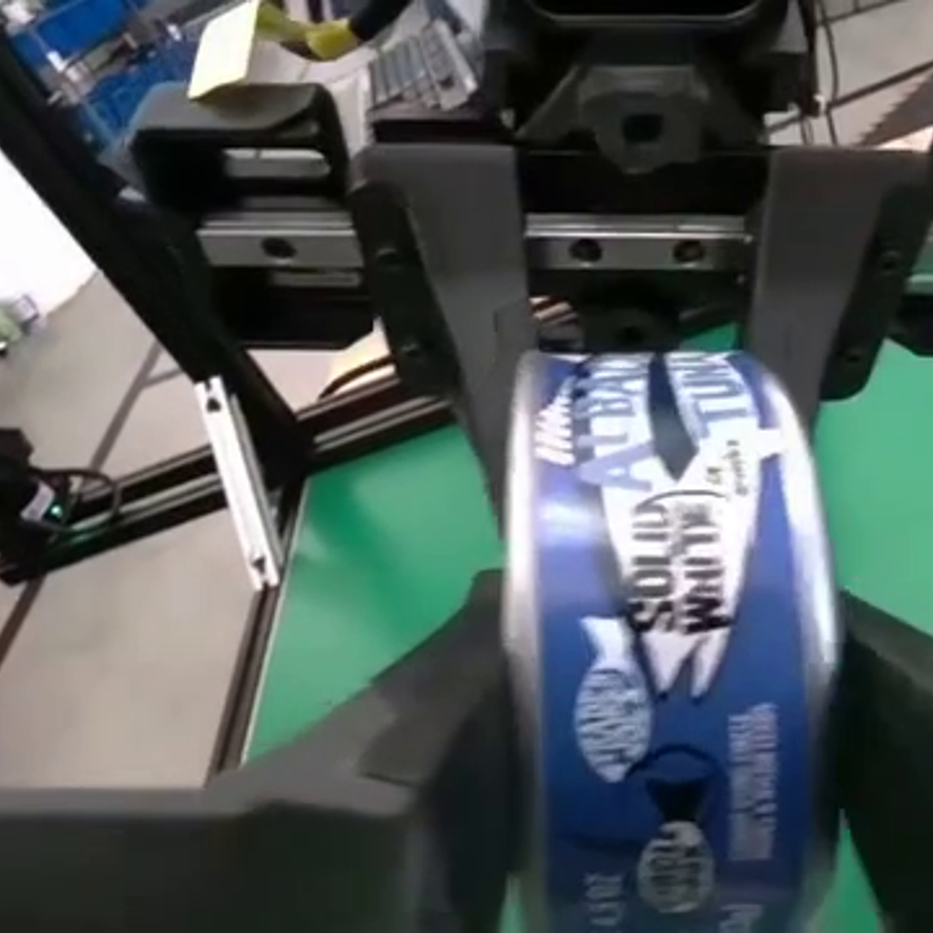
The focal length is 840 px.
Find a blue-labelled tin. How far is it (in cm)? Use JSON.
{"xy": [669, 587], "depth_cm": 8.5}
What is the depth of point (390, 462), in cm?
63.1
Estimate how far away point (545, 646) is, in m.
0.084
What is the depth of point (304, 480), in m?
0.655
